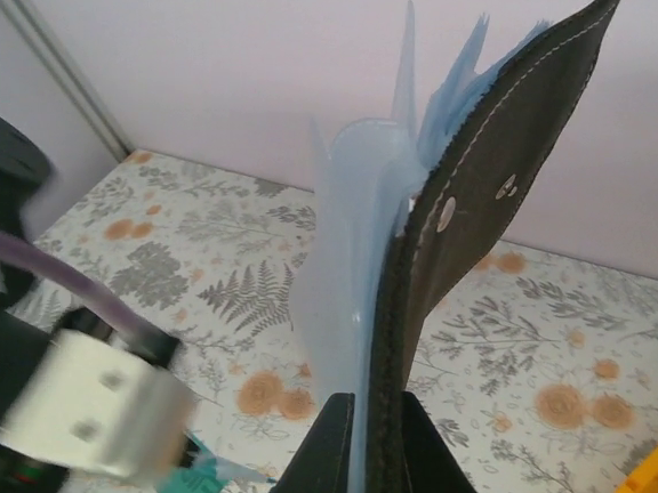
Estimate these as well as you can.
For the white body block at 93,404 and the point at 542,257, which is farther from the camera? the point at 542,257
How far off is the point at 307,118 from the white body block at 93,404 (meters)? around 0.425 m
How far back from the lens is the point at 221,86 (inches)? around 23.6 in
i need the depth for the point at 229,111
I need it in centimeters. around 62.9 cm
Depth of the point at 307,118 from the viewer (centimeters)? around 55.8 cm
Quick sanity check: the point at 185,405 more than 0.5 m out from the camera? no
